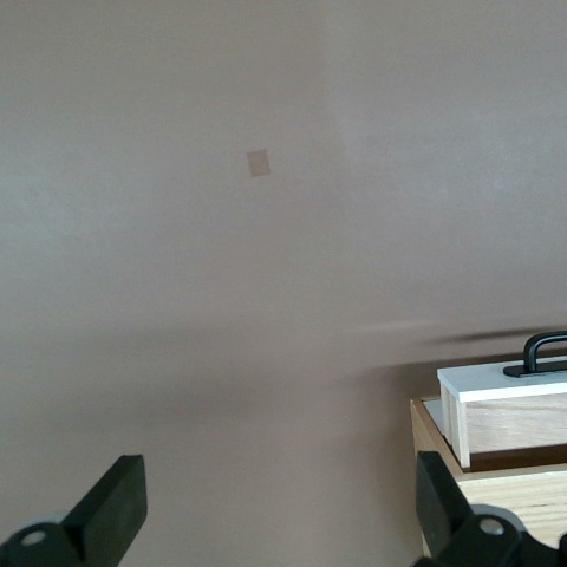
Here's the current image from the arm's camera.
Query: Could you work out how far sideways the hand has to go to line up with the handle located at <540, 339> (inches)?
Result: 8.8 in right
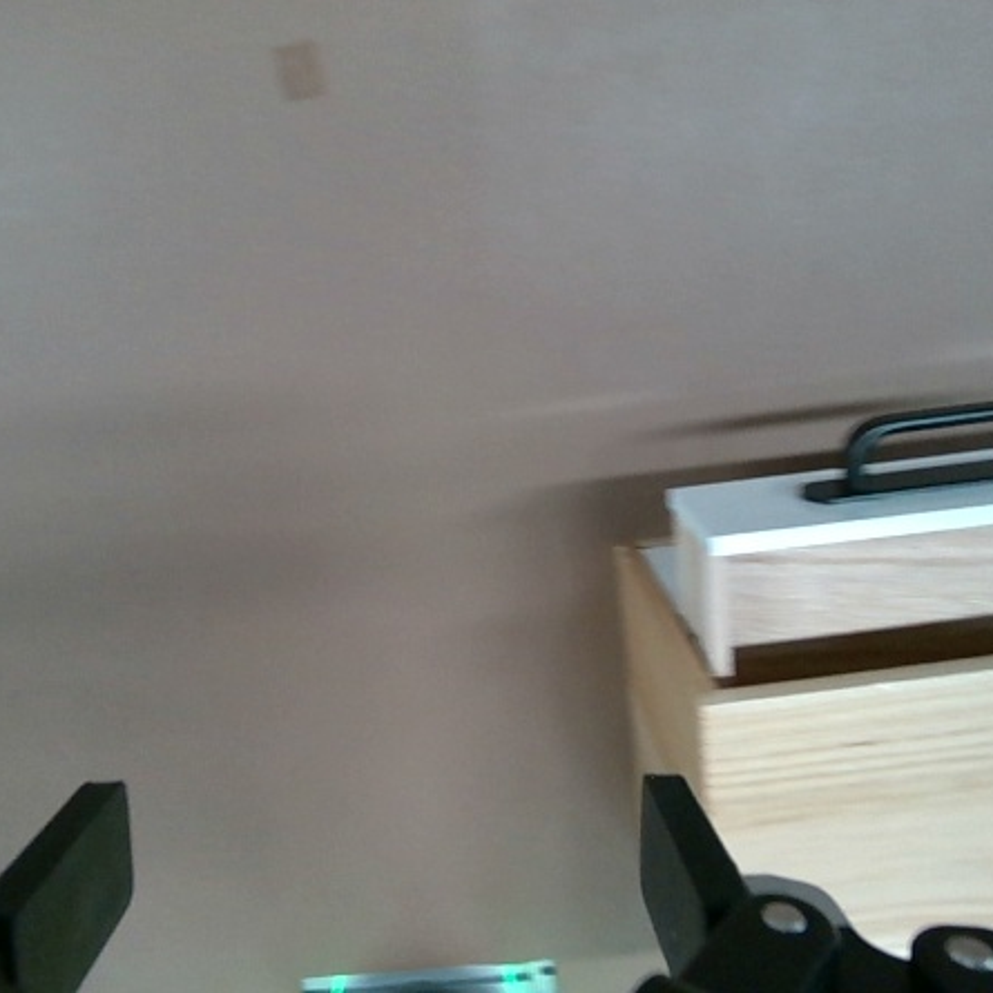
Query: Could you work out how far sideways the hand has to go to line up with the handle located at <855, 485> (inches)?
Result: 8.0 in right
